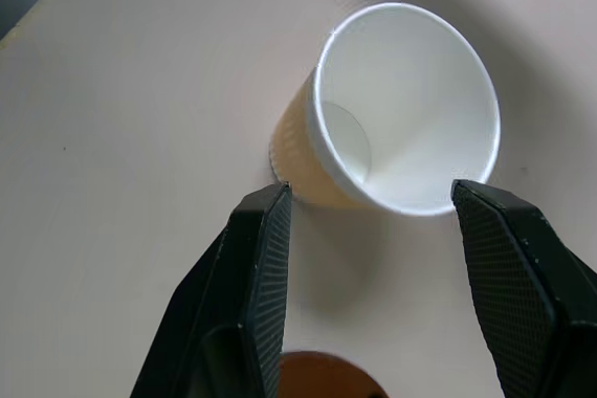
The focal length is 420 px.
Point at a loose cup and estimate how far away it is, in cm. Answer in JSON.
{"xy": [402, 110], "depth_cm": 18.8}
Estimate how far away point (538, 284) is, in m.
0.06
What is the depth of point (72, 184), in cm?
16.5
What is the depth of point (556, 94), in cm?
29.4
